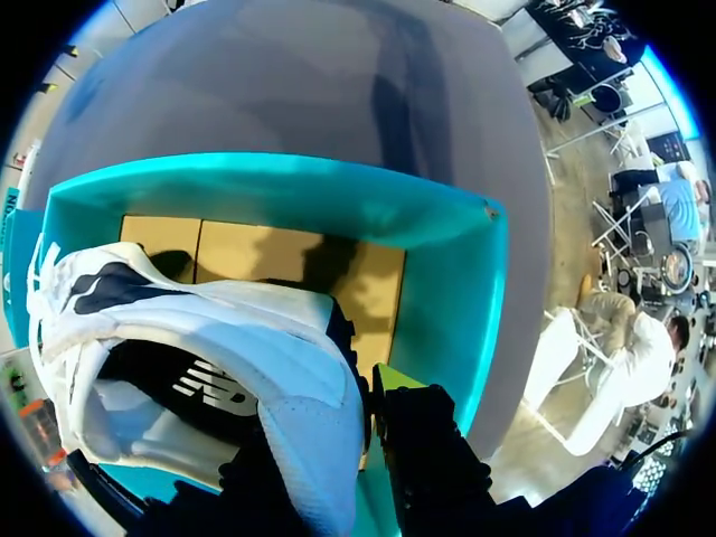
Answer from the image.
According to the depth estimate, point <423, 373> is 0.15 m from the camera.
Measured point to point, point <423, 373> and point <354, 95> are 0.30 m apart.
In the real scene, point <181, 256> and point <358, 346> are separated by 0.21 m, point to point.
